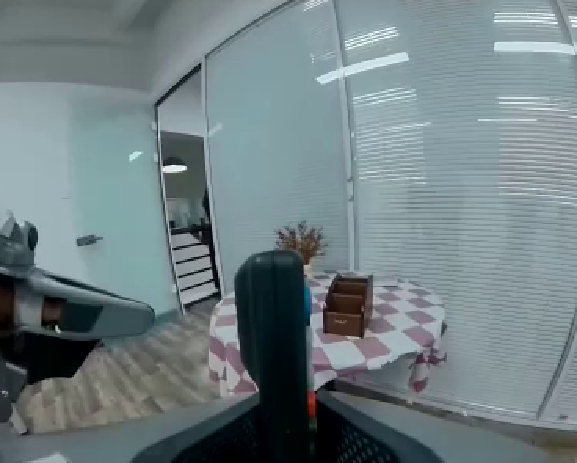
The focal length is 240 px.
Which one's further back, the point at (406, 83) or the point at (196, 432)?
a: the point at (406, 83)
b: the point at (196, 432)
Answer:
a: the point at (406, 83)
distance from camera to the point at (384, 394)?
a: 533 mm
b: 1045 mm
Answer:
b: 1045 mm
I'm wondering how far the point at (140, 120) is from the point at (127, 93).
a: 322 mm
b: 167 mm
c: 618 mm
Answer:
a: 322 mm
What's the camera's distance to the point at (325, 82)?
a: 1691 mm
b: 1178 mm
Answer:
b: 1178 mm
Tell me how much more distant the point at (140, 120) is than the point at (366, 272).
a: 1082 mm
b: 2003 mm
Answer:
a: 1082 mm
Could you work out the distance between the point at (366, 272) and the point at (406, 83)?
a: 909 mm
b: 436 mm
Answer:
a: 909 mm
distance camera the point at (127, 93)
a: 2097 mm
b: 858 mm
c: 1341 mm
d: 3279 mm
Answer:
a: 2097 mm
